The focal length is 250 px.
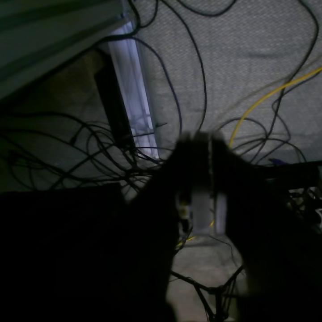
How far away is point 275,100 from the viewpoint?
61.9cm

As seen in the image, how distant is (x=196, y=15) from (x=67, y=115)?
0.428m

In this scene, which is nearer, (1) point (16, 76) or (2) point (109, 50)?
(1) point (16, 76)

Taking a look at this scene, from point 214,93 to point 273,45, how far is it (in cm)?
18.1

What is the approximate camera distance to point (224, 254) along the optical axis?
1085mm

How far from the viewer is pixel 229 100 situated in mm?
635

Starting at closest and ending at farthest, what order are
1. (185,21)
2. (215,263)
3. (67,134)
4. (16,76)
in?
1. (16,76)
2. (185,21)
3. (67,134)
4. (215,263)

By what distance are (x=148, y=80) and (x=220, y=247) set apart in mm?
780

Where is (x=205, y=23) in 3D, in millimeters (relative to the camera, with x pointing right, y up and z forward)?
(101, 306, 536)

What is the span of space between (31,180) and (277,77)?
32.31 inches

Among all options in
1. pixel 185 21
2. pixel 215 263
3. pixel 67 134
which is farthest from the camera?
pixel 215 263

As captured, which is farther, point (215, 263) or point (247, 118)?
point (215, 263)

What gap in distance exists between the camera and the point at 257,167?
758mm

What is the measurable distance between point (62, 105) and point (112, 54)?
0.757 ft

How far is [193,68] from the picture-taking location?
599 mm

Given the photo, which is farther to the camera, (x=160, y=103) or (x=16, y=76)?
(x=160, y=103)

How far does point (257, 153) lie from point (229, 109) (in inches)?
7.09

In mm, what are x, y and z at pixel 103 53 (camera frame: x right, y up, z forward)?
(-126, 244, 589)

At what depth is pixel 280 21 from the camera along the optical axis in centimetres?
50.9

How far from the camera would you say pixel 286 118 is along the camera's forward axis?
2.117 feet

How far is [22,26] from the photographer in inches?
9.32

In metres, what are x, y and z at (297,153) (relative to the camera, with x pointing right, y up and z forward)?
(0.429, 0.026, 0.710)

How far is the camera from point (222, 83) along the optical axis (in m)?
0.611
